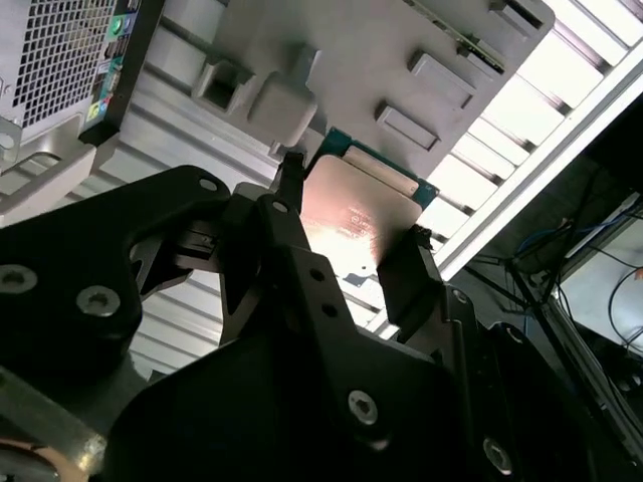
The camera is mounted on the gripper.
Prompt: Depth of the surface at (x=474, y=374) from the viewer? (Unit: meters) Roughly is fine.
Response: 0.08

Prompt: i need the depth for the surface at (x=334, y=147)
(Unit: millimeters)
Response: 137

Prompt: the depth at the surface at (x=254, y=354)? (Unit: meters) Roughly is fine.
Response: 0.07

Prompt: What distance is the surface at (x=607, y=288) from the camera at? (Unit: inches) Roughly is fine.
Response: 53

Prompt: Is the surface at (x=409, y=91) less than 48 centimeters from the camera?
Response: yes

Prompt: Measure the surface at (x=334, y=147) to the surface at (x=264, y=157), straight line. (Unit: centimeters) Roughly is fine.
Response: 25

